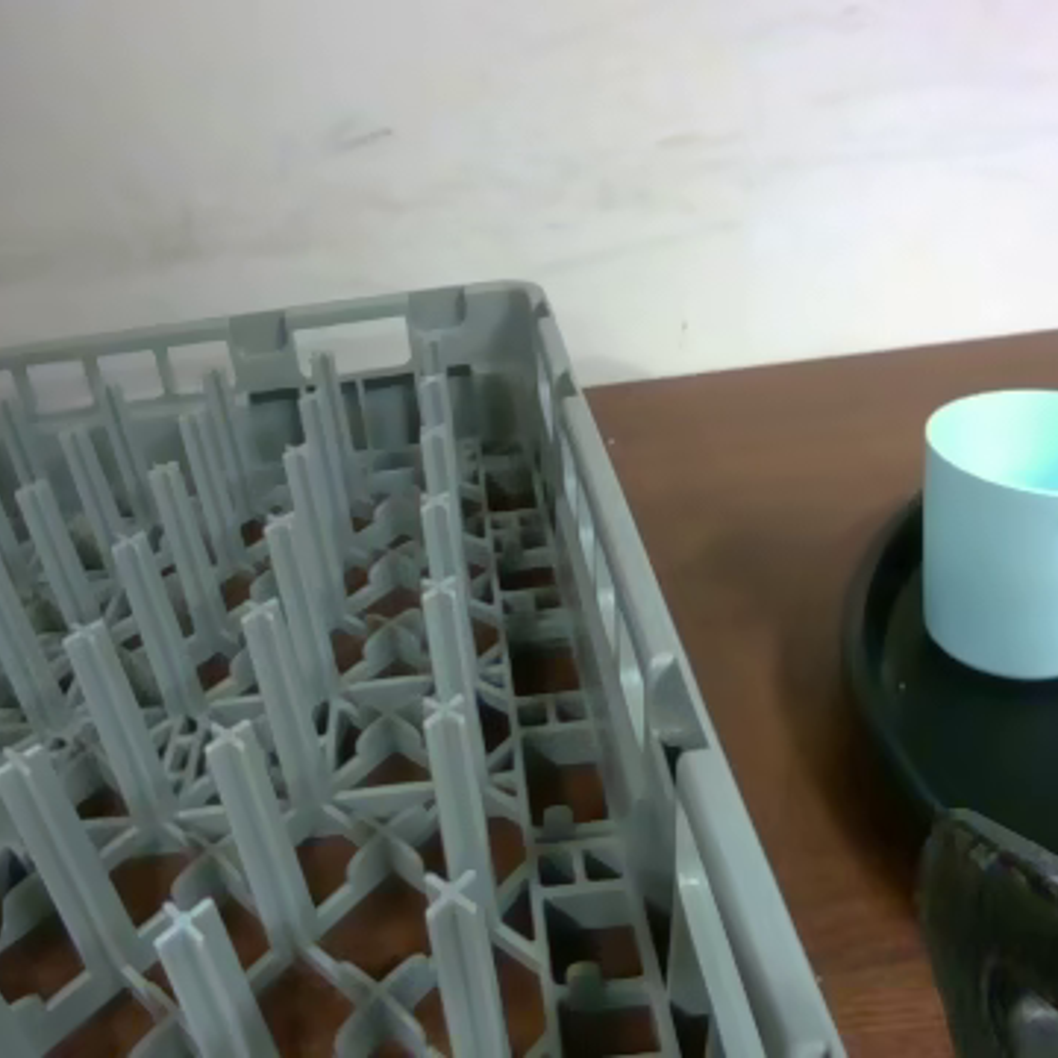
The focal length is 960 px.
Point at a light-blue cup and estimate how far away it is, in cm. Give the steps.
Pixel: (1053, 465)
Edge pixels: (1055, 392), (1055, 677)
Size in the image = 677 - 392 = 285 px
True size: about 10.1 cm
Distance = focal length * true size / size in the image = 960 * 10.1 / 285 = 34.0 cm
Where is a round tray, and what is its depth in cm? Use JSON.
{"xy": [1044, 753], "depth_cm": 31.0}
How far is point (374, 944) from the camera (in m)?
0.277
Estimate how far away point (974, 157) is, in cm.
55.6
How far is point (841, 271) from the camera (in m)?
0.590
